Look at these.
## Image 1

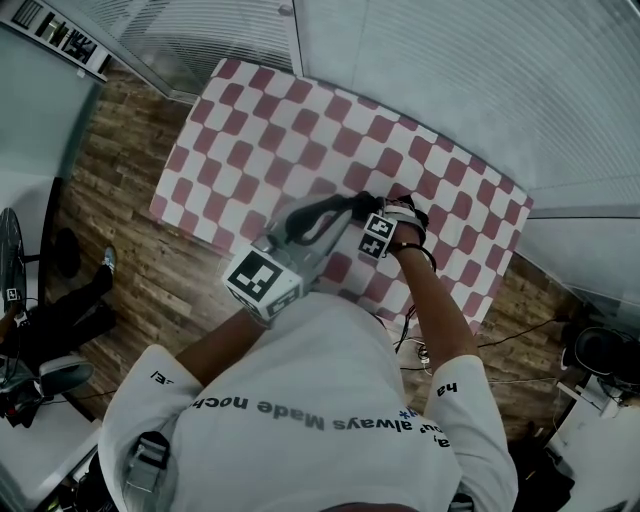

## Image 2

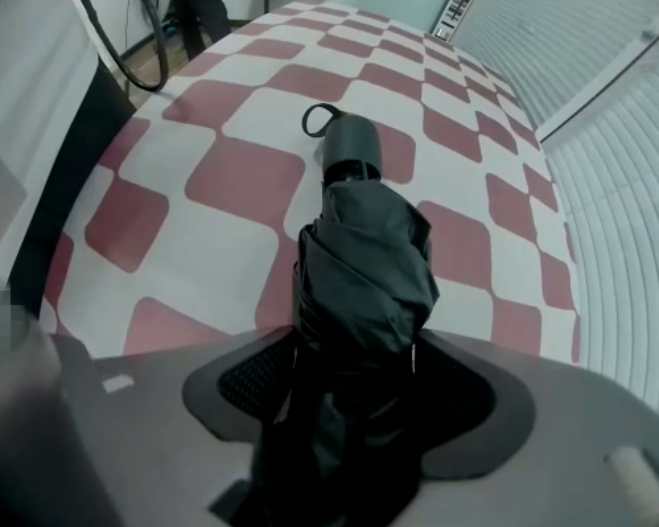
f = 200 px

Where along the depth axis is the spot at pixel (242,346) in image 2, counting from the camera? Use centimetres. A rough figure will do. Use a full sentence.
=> The image puts the spot at pixel (242,346) in image 2 at a depth of 9 centimeters.
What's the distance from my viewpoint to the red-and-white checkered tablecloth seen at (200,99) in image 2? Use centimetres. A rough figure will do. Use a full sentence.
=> Relative to the camera, the red-and-white checkered tablecloth seen at (200,99) in image 2 sits at a depth of 16 centimeters.
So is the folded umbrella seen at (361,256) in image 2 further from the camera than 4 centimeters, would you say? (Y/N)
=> Y.
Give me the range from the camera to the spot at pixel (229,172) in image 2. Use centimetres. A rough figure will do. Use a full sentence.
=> Relative to the camera, the spot at pixel (229,172) in image 2 sits at a depth of 15 centimeters.
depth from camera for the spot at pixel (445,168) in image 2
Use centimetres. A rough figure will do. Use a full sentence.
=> The distance between the lens and the spot at pixel (445,168) in image 2 is 17 centimeters.
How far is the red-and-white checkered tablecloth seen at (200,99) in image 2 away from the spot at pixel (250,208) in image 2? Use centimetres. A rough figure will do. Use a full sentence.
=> The estimated distance from the spot at pixel (250,208) in image 2 to the red-and-white checkered tablecloth seen at (200,99) in image 2 is 17 centimeters.
